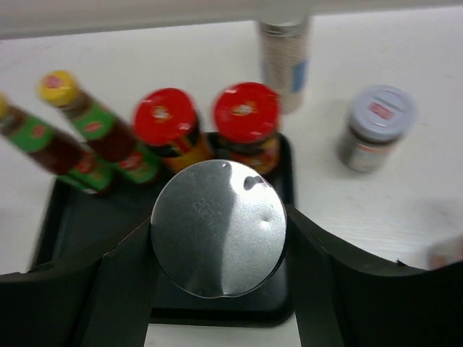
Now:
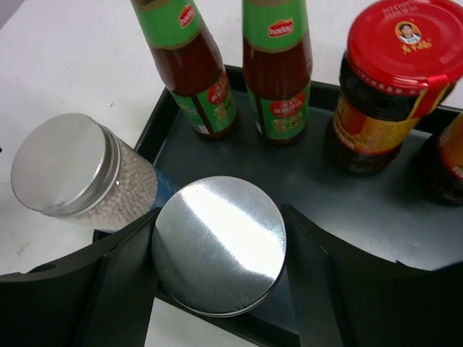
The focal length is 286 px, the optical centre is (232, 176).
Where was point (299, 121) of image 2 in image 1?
[149, 167]
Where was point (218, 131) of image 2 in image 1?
[101, 188]
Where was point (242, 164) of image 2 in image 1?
[127, 206]
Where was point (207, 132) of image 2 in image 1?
[95, 192]
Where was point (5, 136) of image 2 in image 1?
out of view
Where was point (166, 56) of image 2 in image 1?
[37, 156]
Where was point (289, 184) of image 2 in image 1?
hidden
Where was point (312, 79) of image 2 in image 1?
hidden
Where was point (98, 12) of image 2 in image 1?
out of view
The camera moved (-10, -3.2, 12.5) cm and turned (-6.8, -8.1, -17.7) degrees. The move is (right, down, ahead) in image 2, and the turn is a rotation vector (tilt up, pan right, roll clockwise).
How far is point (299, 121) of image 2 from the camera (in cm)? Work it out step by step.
Same point in image 1: (149, 167)
Lens distortion: small
Corrected for the turn = (149, 167) rotated by (6.8, 8.1, 17.7) degrees = (202, 115)
Disparity in x = 202 - 299 = -97 px
Pixels from centre = 202 - 232 = -30 px
Depth = (focal length * move right - pixels from centre * move ahead) / disparity = (286 * (-10) - (-30) * 12.5) / (-97) = (-2860 - (-375)) / (-97) = -2485 / (-97) = 25.6 cm
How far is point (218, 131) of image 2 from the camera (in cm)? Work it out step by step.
Same point in image 1: (101, 188)
Lens distortion: small
Corrected for the turn = (101, 188) rotated by (6.8, 8.1, 17.7) degrees = (153, 122)
Disparity in x = 153 - 218 = -65 px
Pixels from centre = 153 - 232 = -79 px
Depth = (focal length * move right - pixels from centre * move ahead) / disparity = (286 * (-10) - (-79) * 12.5) / (-65) = (-2860 - (-987.5)) / (-65) = -1872.5 / (-65) = 28.8 cm
